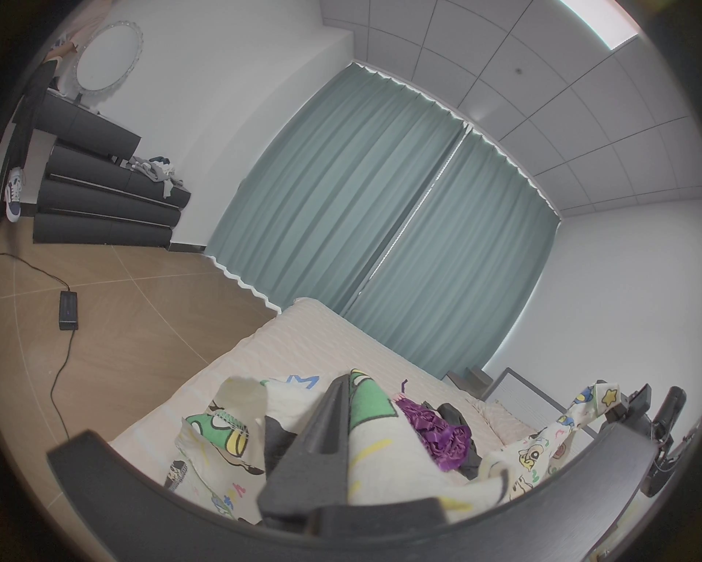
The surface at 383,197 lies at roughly 1.66 meters from the camera.
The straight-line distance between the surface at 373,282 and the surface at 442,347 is 1.00 meters.
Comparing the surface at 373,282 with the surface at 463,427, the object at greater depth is the surface at 373,282.
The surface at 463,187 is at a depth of 1.62 meters.
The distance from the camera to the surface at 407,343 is 1.78 meters.
